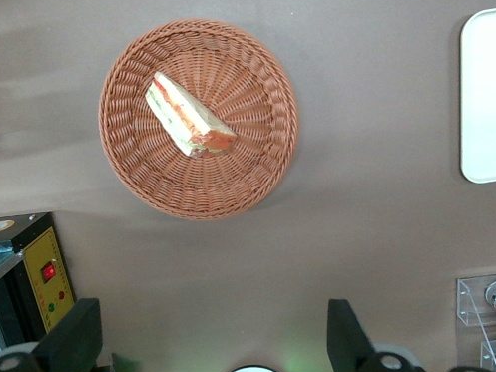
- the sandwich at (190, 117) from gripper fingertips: 377 millimeters.
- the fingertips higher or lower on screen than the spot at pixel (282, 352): Higher.
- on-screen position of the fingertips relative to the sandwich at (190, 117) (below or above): Below.
